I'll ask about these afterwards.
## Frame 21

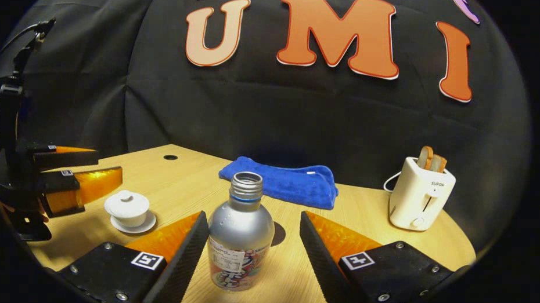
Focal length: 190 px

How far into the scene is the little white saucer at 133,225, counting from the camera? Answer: 22.4 centimeters
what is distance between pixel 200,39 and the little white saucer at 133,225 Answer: 68.2 centimeters
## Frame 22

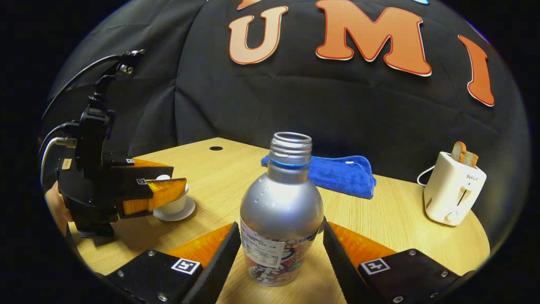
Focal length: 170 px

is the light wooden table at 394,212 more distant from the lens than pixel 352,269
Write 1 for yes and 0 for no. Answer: 1
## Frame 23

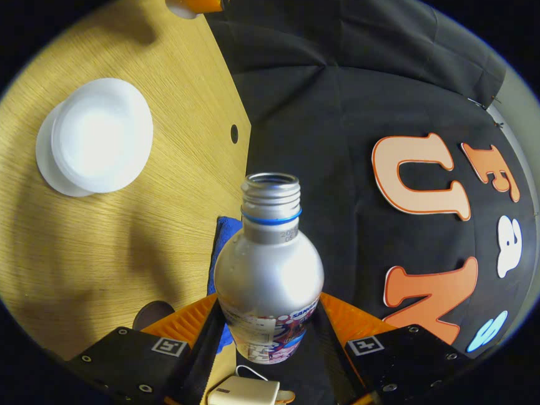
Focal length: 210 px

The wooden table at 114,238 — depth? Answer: 16.9 centimeters
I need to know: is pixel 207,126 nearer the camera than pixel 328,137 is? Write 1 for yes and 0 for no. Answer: 1
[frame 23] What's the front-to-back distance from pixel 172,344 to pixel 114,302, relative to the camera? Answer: 8.3 centimeters
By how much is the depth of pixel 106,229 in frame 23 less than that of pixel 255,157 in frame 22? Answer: 39.7 centimeters
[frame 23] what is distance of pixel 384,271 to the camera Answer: 36.7 centimeters
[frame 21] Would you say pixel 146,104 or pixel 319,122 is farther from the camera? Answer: pixel 146,104
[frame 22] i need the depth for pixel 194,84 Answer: 72.1 centimeters
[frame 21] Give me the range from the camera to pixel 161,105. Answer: 68.4 centimeters
